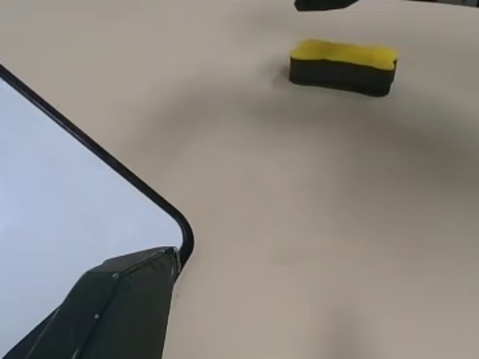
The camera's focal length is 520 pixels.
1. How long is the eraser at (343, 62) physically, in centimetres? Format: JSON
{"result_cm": 7.2}
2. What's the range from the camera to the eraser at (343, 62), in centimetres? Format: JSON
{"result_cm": 36.0}
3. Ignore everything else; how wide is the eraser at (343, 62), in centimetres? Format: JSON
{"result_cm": 3.4}
